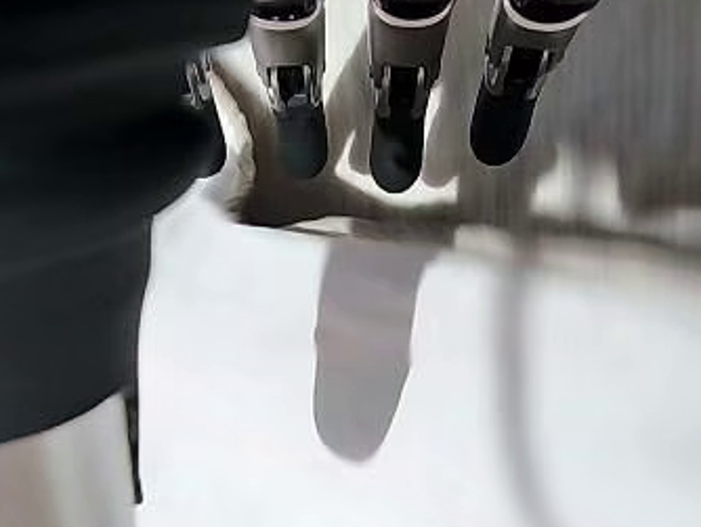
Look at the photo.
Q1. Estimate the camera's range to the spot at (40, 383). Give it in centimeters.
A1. 6.6 cm

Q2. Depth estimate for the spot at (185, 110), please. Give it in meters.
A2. 0.065 m

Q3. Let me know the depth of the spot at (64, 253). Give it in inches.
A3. 2.3 in

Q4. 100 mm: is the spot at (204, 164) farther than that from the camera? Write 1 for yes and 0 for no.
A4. 0

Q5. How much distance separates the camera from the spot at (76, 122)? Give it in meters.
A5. 0.056 m

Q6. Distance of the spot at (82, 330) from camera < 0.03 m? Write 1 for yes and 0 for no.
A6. 0

